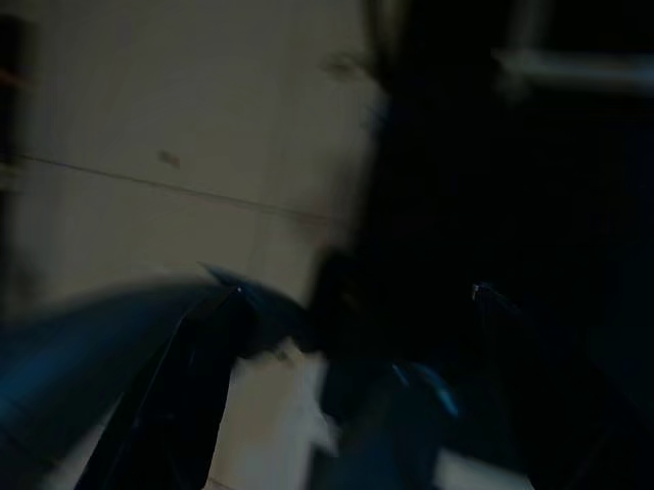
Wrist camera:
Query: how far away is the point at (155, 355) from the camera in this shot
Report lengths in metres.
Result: Around 0.077 metres.
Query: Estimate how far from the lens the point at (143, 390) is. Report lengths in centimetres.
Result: The depth is 7.0 centimetres.
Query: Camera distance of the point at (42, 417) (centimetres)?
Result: It's 22.5 centimetres away.
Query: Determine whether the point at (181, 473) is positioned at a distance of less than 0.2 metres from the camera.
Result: yes
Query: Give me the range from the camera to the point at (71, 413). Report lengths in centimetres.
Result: That's 22.8 centimetres.
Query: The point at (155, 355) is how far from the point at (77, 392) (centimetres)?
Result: I get 20.0 centimetres.
